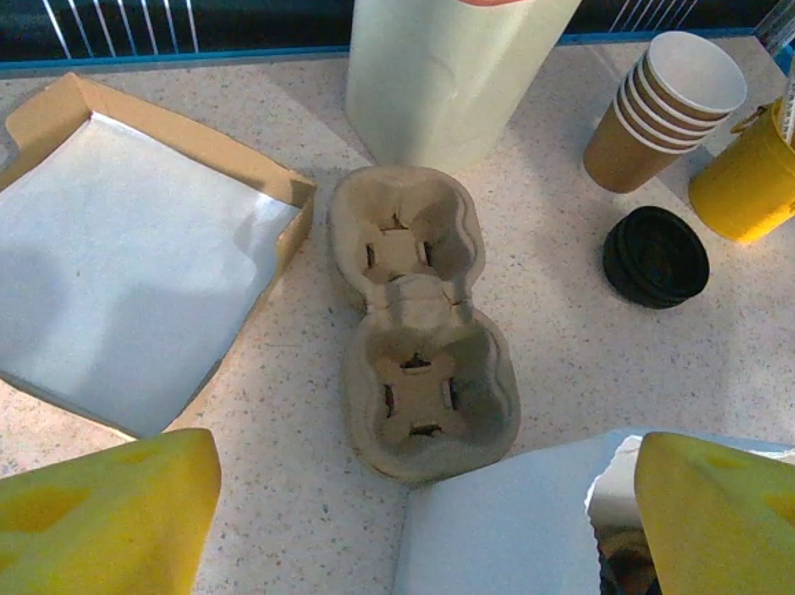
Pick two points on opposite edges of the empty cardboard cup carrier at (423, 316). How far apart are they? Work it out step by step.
Physical span ≈ 21.7 cm
Edges: (411, 166), (438, 480)
Apparent span = √((438 − 411)² + (480 − 166)²) = 315 px
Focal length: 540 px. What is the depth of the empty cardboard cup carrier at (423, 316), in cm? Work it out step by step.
Depth = focal length × physical span ÷ apparent span = 540 × 21.7 ÷ 315 = 37.2 cm
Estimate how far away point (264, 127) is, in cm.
48.5
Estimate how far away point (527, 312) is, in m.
0.455
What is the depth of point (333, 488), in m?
0.359
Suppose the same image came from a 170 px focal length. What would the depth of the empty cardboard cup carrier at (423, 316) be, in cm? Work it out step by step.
Depth = focal length × physical span ÷ apparent span = 170 × 21.7 ÷ 315 = 11.7 cm
